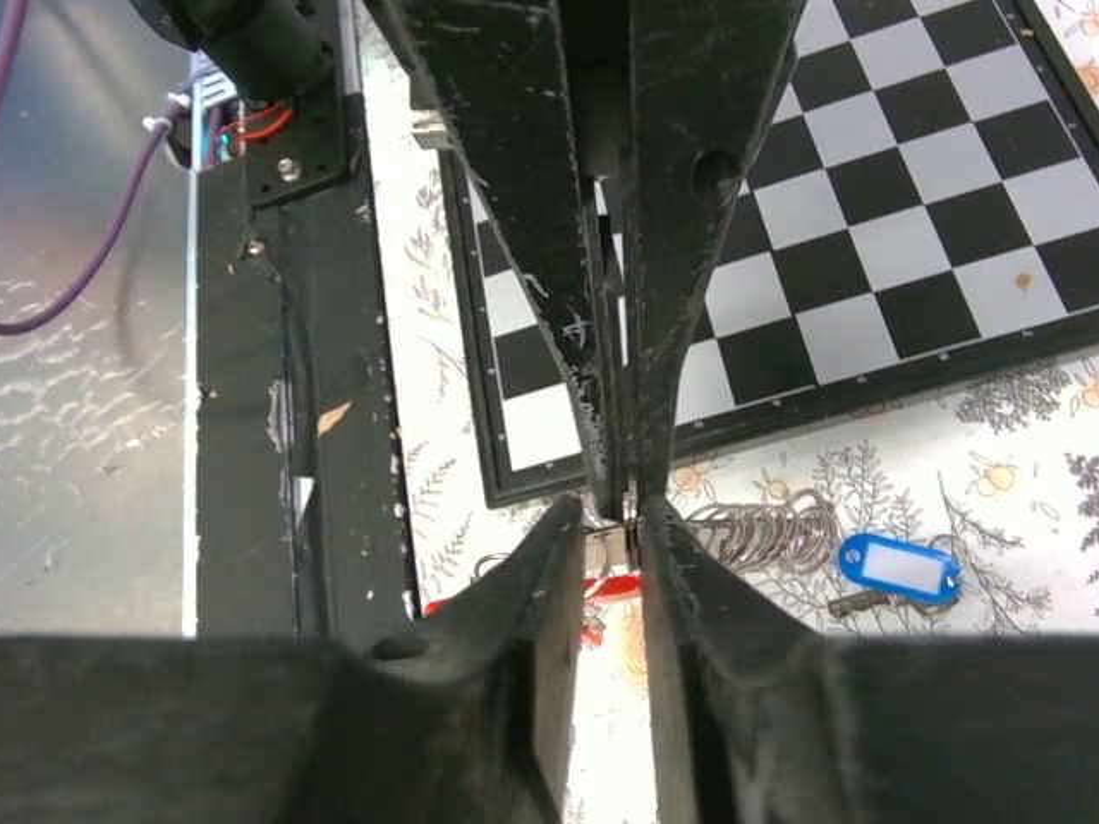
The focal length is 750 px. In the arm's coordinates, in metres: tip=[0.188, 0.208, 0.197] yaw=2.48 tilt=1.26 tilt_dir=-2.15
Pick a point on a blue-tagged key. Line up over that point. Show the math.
Blue-tagged key: pixel (898, 567)
Going straight down, the gripper lands at: (617, 517)
Error right in the image ≈ 0.074 m
Error up in the image ≈ 0.017 m (as if seen from straight overhead; perspective puts the point's pixel below the landing spot)
Image right, in the arm's axes = (cos(yaw), sin(yaw)) = (cos(2.48), sin(2.48)) = (-0.789, 0.614)
Image up, in the arm's axes = (-sin(yaw), cos(yaw)) = (-0.614, -0.789)
Move = error right × image right + error up × image up = 0.074 × (-0.789, 0.614) + 0.017 × (-0.614, -0.789) = (-0.069, 0.032) m
Target = tip + move = (0.188, 0.208) + (-0.069, 0.032) = (0.119, 0.240) m
Distance to move = √((-0.069)² + 0.032²) = 0.076 m
Lined up before moving (within 0.02 m)? 0.076 ≥ 0.02, so no
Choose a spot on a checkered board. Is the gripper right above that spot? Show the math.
Checkered board: pixel (948, 248)
Going straight down, the gripper lands at: (617, 517)
Error right in the image ≈ 0.113 m
Error up in the image ≈ 0.155 m
Image right, in the arm's axes = (cos(yaw), sin(yaw)) = (cos(2.48), sin(2.48)) = (-0.789, 0.614)
Image up, in the arm's axes = (-sin(yaw), cos(yaw)) = (-0.614, -0.789)
Move = error right × image right + error up × image up = 0.113 × (-0.789, 0.614) + 0.155 × (-0.614, -0.789) = (-0.184, -0.053) m
Target = tip + move = (0.188, 0.208) + (-0.184, -0.053) = (0.004, 0.155) m
Distance to move = √((-0.184)² + (-0.053)²) = 0.191 m
Lined up (within 0.02 m)? 0.191 ≥ 0.02, so no
